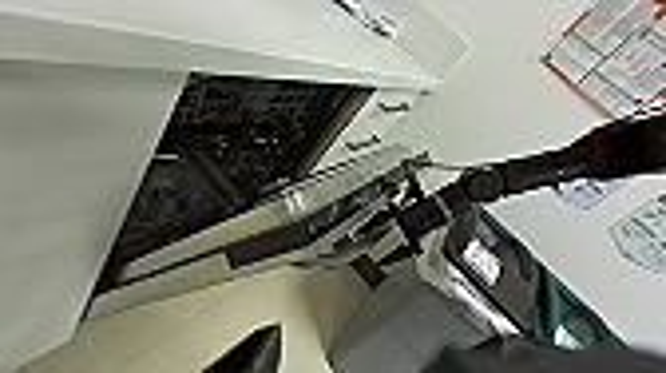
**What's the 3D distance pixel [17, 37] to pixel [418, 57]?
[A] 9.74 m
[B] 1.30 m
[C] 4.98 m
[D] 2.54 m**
B

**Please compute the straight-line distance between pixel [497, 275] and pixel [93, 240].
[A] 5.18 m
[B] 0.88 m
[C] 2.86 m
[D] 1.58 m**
B

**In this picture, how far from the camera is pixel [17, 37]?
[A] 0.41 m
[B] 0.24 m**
B

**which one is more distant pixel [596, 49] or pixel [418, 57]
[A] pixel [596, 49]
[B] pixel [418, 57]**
B

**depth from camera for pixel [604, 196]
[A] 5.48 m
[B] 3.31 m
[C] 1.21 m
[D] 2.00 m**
C

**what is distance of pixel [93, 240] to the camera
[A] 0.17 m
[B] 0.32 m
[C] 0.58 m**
C

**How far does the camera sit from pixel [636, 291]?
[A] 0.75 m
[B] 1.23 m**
B

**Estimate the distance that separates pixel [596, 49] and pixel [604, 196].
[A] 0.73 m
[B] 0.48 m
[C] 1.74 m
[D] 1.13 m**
B

